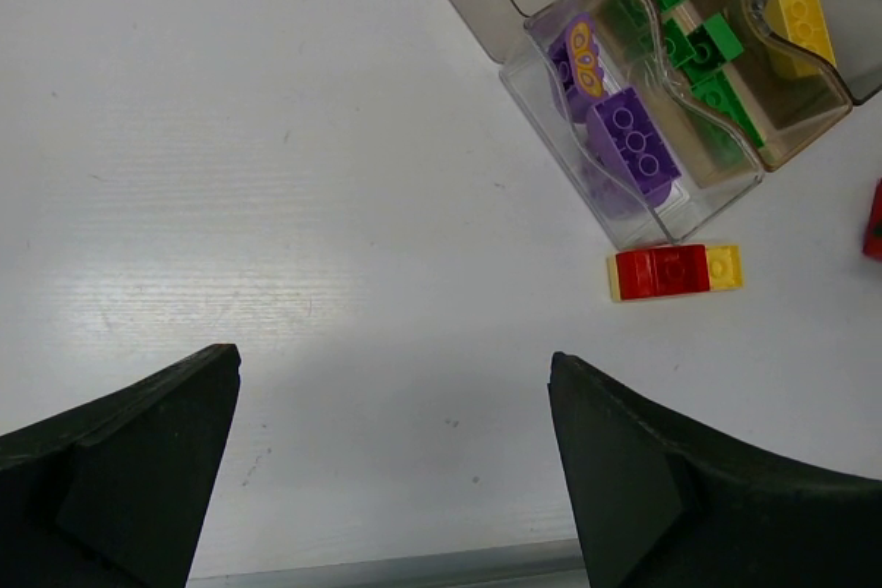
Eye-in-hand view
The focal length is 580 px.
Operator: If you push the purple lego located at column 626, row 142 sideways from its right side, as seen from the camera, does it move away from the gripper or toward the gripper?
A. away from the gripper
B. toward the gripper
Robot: B
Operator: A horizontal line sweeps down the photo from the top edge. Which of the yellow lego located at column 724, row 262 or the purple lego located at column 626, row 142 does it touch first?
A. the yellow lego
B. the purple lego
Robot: B
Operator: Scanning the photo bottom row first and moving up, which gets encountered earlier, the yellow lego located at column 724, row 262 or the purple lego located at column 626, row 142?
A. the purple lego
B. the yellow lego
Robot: B
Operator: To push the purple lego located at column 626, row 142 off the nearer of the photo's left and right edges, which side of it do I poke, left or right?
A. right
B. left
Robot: B
